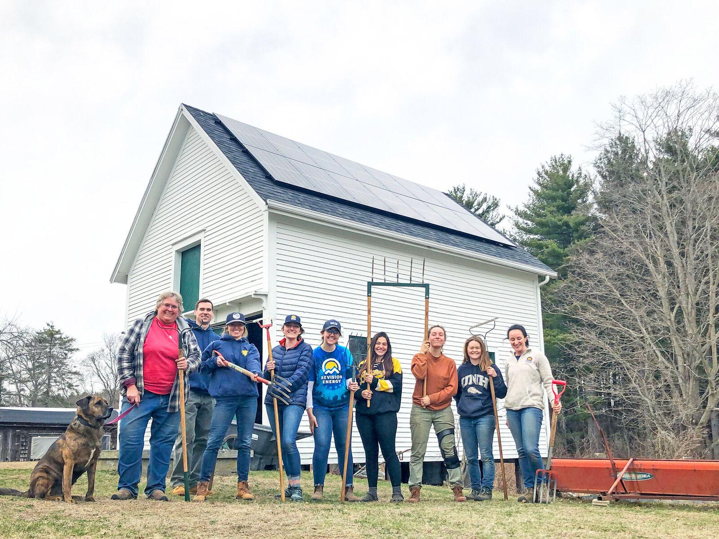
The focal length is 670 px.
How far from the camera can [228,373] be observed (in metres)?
6.19

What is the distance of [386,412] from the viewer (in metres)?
6.47

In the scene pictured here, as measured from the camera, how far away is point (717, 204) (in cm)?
2073

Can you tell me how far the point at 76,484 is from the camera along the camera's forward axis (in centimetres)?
753

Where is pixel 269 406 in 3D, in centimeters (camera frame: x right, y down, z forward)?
(-91, 139, 677)

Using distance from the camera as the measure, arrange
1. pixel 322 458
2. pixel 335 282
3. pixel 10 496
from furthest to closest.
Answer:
pixel 335 282
pixel 322 458
pixel 10 496

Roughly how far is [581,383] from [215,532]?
2014 centimetres

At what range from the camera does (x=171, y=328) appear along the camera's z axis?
20.0 ft

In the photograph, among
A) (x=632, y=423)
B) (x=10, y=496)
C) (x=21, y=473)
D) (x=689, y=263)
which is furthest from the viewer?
(x=632, y=423)

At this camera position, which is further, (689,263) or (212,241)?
(689,263)

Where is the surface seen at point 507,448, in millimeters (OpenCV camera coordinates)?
(3307, 3999, 14875)

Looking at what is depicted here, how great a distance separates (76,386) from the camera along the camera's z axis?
40.5 meters

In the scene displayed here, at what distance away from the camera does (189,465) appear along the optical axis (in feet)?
21.4

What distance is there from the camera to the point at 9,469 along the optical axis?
9562mm

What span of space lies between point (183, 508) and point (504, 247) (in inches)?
503

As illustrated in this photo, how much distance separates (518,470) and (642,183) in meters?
12.7

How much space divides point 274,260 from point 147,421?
246 inches

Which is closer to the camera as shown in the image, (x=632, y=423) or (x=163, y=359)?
(x=163, y=359)

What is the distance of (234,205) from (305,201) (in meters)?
1.52

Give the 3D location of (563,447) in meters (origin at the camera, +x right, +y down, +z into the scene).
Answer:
(8.25, 7.18, 26.89)

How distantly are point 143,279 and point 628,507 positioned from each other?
12.1 metres

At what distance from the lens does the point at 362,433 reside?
21.7 feet

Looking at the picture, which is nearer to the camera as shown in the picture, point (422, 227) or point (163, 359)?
point (163, 359)
